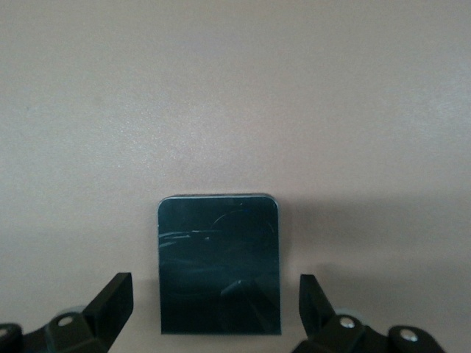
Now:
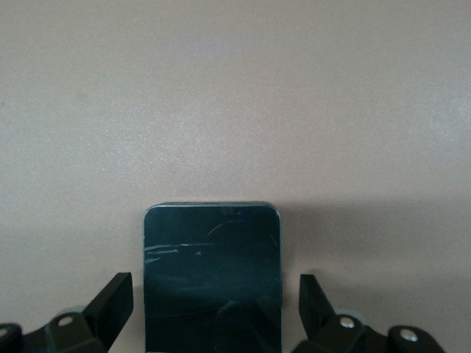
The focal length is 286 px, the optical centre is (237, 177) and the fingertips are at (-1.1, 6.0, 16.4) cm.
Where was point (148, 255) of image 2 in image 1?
[164, 240]
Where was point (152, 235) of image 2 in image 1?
[165, 224]
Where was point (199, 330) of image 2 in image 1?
[207, 308]
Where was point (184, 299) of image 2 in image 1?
[194, 280]
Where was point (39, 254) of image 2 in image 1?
[63, 242]
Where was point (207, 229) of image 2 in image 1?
[213, 217]
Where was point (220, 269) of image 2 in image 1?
[225, 253]
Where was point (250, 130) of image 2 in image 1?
[250, 129]
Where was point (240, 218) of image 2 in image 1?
[242, 208]
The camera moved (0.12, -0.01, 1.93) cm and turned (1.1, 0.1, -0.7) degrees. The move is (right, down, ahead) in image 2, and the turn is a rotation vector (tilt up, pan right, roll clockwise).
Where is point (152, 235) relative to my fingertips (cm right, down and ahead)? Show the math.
Same point in image 1: (165, 224)
Lens distortion: small
Corrected for the turn = (165, 224) rotated by (-1.1, -0.1, 0.7) degrees = (164, 229)
Shift in x = 164 - 152 = 12 px
Pixels from centre = 164 - 237 = -73 px
Depth = (focal length · move right - pixels from centre · move ahead) / shift = (286 · 0.12 - (-73) · 1.93) / 12 = (34.32 - (-140.89)) / 12 = 175.21 / 12 = 14.6 cm
Right of the camera = (x - centre x) · depth / focal length = (152 - 237) · 14.6 / 286 = -4.3 cm
Down from the camera = (y - centre y) · depth / focal length = (235 - 177) · 14.6 / 286 = 3.0 cm
Offset = (right, down, depth) - fingertips = (-4.3, 3.0, 14.6) - (-1.1, 6.0, 16.4) = (-3.2, -3.0, -1.8) cm
Would closing now pinch that exact spot? no
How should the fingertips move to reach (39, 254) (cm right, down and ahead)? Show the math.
Same point in image 1: (63, 242)
Lens distortion: small
Corrected for the turn = (63, 242) rotated by (-1.1, -0.1, 0.7) degrees = (61, 246)
Shift in x = 61 - 39 = 22 px
Pixels from centre = 61 - 237 = -176 px
Depth = (focal length · move right - pixels from centre · move ahead) / shift = (286 · 0.12 - (-176) · 1.93) / 22 = (34.32 - (-339.68)) / 22 = 374 / 22 = 17.0 cm
Right of the camera = (x - centre x) · depth / focal length = (39 - 237) · 17.0 / 286 = -11.8 cm
Down from the camera = (y - centre y) · depth / focal length = (254 - 177) · 17.0 / 286 = 4.6 cm
Offset = (right, down, depth) - fingertips = (-11.8, 4.6, 17.0) - (-1.1, 6.0, 16.4) = (-10.7, -1.4, 0.6) cm
Would closing now pinch that exact spot? no
